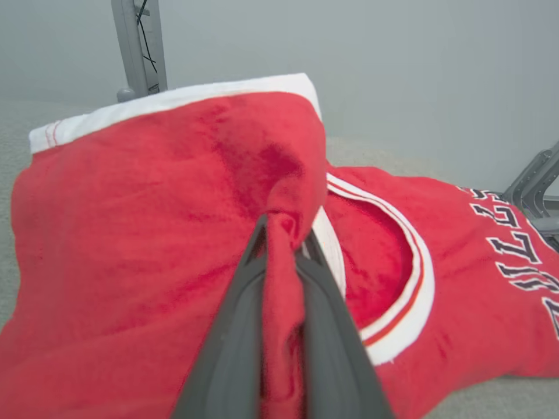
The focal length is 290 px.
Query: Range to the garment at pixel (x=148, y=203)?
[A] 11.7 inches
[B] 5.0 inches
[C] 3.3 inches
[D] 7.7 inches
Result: B
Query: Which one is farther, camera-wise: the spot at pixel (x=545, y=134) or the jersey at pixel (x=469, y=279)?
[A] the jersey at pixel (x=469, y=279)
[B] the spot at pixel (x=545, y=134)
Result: B
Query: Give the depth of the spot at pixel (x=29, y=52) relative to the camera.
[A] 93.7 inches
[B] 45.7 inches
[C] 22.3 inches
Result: C
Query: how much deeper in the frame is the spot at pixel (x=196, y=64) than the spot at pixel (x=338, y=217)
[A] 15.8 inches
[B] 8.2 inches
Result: A
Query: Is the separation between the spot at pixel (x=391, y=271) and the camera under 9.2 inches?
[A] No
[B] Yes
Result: B
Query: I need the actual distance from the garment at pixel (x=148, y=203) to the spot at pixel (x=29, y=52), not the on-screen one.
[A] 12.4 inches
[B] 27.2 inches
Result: B
